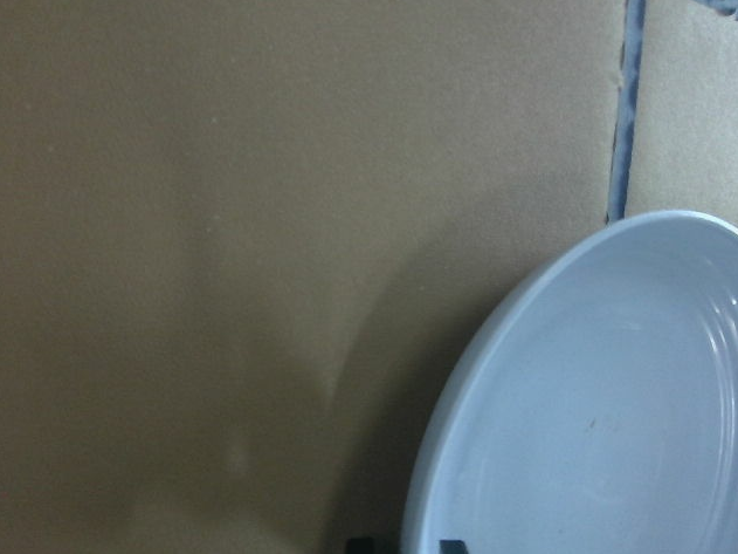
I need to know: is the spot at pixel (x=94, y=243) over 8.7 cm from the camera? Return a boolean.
True

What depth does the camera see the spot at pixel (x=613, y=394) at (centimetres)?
19.5 cm.

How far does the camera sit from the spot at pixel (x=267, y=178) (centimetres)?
13.5 cm.

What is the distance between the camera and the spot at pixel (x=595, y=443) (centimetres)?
19.3 cm.

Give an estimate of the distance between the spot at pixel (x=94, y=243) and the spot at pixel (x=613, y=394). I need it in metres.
0.173 m.

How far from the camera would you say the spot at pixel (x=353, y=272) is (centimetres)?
14.8 cm.

